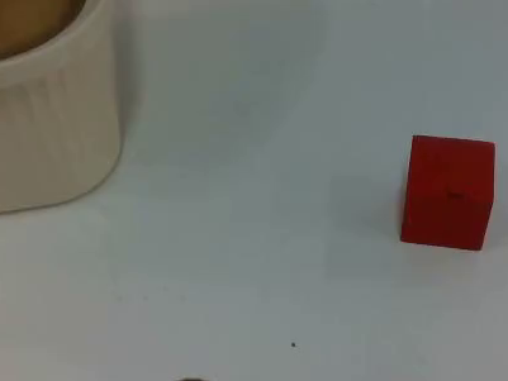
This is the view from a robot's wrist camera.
Does the red block measure less than 10 centimeters from side to side?
yes
How far away does the red block sit from the point where this was shot?
44.8 centimeters
